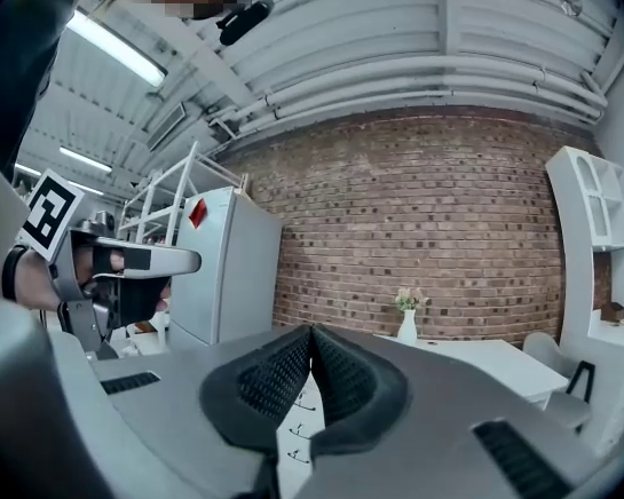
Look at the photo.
[request] Determine the distance from the white vase @ (x=407, y=316) to pixel (x=173, y=96). In m, please. Digits only.
[reply] 3.165
[request] For this image, determine the depth of the white vase @ (x=407, y=316). In m, please. Digits only.
[reply] 0.863
[request] closer to camera: pixel (x=421, y=172) or pixel (x=173, y=96)?
[reply] pixel (x=421, y=172)
[request] From pixel (x=448, y=121), how far is pixel (x=421, y=172)? In m, please. Digits only.
[reply] 0.607
[request] Quick one: how much further out is pixel (x=324, y=216) than pixel (x=254, y=255)? In m, please. Digits only.
[reply] 0.217
[request] How far apart, point to point, are pixel (x=324, y=216) and pixel (x=376, y=90)? In m, please. Digits only.
[reply] 1.146
[request] How far from the camera would you say pixel (x=376, y=90) is? In m, please. Digits only.
[reply] 1.043
